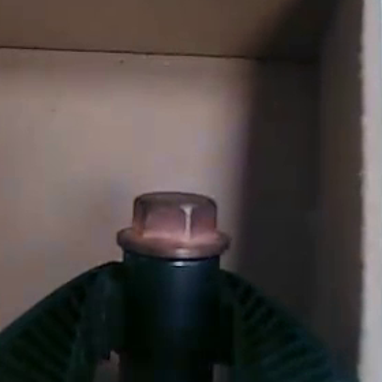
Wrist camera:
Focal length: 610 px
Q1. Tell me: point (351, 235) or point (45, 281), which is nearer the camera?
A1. Point (351, 235).

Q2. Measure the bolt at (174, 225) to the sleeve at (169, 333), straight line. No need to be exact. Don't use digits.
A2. Twenty-one millimetres.

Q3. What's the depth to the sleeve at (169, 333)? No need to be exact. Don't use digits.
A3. One hundred nineteen millimetres.

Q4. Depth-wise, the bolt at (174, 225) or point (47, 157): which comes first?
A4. The bolt at (174, 225).

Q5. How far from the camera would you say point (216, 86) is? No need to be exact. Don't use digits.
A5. One hundred eighty-nine millimetres.

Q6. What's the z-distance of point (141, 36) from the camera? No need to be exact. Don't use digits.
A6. One hundred eighty-nine millimetres.

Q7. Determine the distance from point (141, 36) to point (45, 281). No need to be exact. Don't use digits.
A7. Seventy-nine millimetres.

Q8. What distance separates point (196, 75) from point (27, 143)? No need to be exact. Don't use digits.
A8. Fifty-six millimetres.

